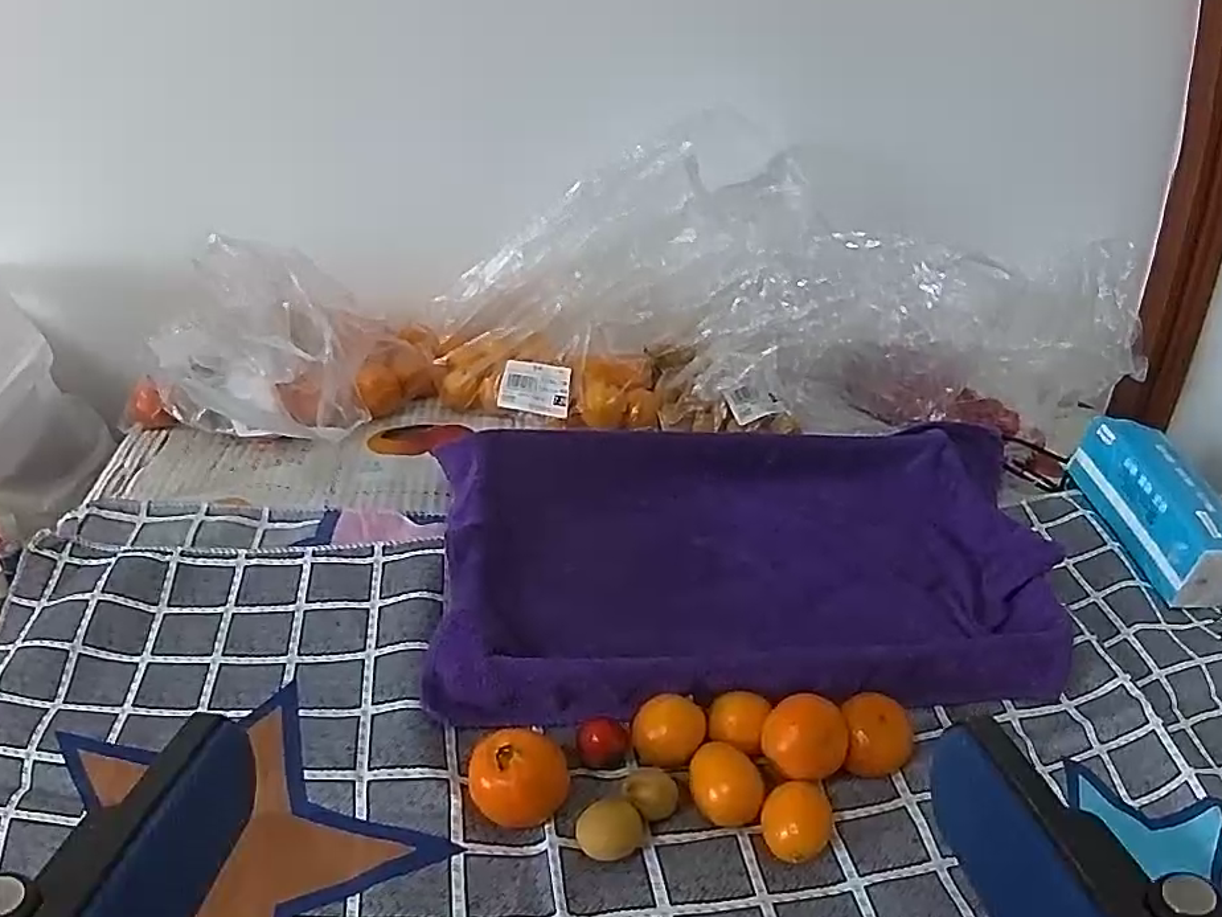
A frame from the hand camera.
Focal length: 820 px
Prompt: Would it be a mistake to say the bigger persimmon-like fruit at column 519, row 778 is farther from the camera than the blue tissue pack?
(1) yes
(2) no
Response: 1

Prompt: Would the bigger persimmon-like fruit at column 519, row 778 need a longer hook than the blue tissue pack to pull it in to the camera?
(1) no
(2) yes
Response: 1

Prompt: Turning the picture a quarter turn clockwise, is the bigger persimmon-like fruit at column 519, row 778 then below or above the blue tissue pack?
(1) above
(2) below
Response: 1

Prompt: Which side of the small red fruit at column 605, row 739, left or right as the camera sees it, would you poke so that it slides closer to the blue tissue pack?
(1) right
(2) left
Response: 2

